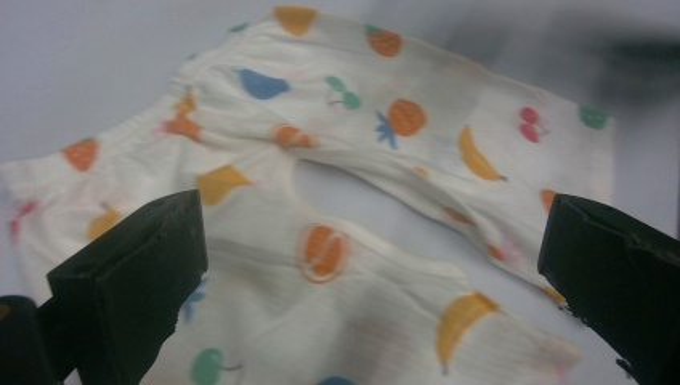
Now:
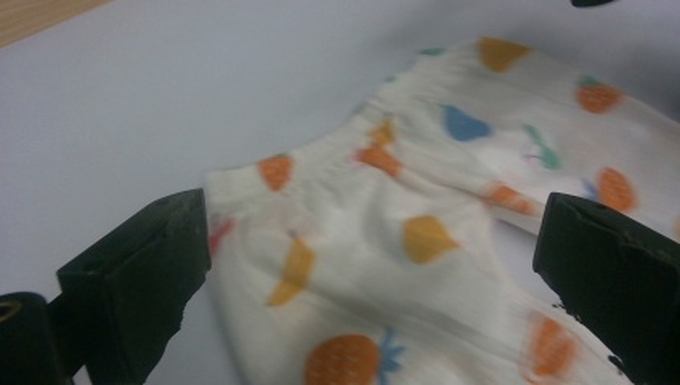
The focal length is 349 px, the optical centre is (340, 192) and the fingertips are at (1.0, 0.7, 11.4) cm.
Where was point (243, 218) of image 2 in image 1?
[51, 199]
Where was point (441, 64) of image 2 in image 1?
[246, 37]
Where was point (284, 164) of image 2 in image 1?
[91, 147]
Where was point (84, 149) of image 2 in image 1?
out of view
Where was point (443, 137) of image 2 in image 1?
[243, 98]
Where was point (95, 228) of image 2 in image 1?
out of view
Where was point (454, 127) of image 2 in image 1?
[252, 88]
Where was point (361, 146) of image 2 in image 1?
[167, 119]
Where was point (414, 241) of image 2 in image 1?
[210, 188]
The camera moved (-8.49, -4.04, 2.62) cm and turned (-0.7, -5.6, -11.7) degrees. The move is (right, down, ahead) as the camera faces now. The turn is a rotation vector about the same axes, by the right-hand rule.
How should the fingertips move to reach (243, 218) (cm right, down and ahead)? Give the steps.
Same point in image 1: (51, 199)
Lens distortion: small
Without the rotation = (51, 199) rotated by (0.7, 5.6, 11.7) degrees = (109, 143)
Shift in x = 109 - 243 = -134 px
Pixels from centre = 109 - 340 = -231 px
Depth = (focal length * move right - pixels from centre * move ahead) / shift = (349 * (-8.49) - (-231) * 2.62) / (-134) = (-2963.01 - (-605.22)) / (-134) = -2357.79 / (-134) = 17.6 cm
Right of the camera = (x - centre x) * depth / focal length = (243 - 340) * 17.6 / 349 = -4.9 cm
Down from the camera = (y - centre y) * depth / focal length = (218 - 192) * 17.6 / 349 = 1.3 cm
From the fingertips = (right, down, depth) - fingertips = (-4.9, 1.3, 17.6) - (1.0, 0.7, 11.4) = (-5.9, 0.6, 6.2) cm
Would closing now pinch that exact spot? no
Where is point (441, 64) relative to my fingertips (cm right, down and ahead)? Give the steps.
Same point in image 1: (246, 37)
Lens distortion: small
Without the rotation = (246, 37) rotated by (0.7, 5.6, 11.7) degrees = (314, 22)
Shift in x = 314 - 441 = -127 px
Pixels from centre = 314 - 340 = -26 px
Depth = (focal length * move right - pixels from centre * move ahead) / shift = (349 * (-8.49) - (-26) * 2.62) / (-127) = (-2963.01 - (-68.12)) / (-127) = -2894.89 / (-127) = 22.8 cm
Right of the camera = (x - centre x) * depth / focal length = (441 - 340) * 22.8 / 349 = 6.6 cm
Down from the camera = (y - centre y) * depth / focal length = (64 - 192) * 22.8 / 349 = -8.4 cm
From the fingertips = (right, down, depth) - fingertips = (6.6, -8.4, 22.8) - (1.0, 0.7, 11.4) = (5.6, -9.1, 11.4) cm
Would closing now pinch that exact spot? no
